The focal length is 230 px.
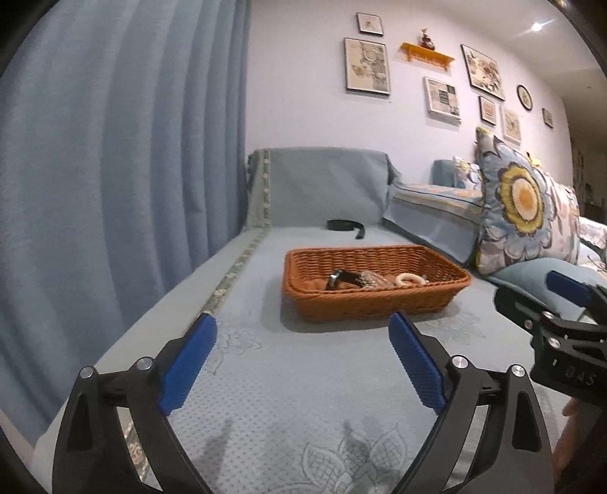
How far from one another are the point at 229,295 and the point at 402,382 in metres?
0.323

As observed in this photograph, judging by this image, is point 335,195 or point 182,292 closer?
point 182,292

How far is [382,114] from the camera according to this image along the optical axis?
1.273 m

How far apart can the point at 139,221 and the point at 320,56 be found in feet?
4.963

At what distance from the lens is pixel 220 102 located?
2.496 ft

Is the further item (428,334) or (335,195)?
(335,195)

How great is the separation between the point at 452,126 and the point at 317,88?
1.008 m

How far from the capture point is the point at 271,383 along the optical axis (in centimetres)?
20.7

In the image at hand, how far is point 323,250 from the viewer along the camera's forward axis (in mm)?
446

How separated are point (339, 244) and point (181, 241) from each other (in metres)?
0.503

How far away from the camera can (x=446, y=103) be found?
120.3cm

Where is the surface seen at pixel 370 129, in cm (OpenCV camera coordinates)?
(43.0, -77.9, 130.1)

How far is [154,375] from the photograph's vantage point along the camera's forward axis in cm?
6.0

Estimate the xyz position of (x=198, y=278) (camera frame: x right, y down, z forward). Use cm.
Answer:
(-24.7, 6.5, 50.8)

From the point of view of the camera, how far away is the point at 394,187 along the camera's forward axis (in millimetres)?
1189

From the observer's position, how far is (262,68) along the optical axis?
1176 mm
